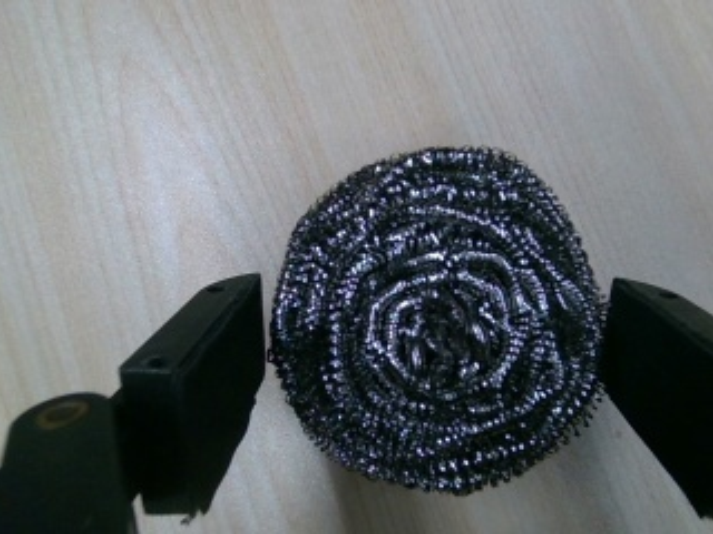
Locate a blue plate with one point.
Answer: I don't see any blue plate in this image.
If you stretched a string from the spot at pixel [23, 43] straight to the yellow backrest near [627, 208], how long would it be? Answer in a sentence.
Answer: I don't see any yellow backrest in this image.
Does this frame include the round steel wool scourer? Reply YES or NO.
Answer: YES
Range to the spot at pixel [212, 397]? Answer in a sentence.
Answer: In camera coordinates, the spot at pixel [212, 397] has a depth of 0.070 m.
